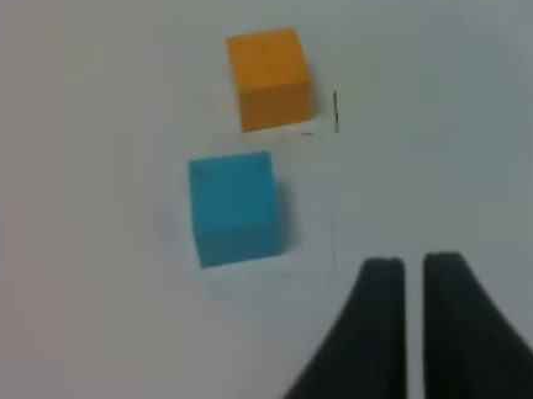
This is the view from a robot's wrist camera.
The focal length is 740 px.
Q: Would the matte orange cube go between two walls 7 cm apart? Answer yes or no.
A: yes
Q: Compute the depth of the matte orange cube in camera coordinates. Round it.
A: 41 cm
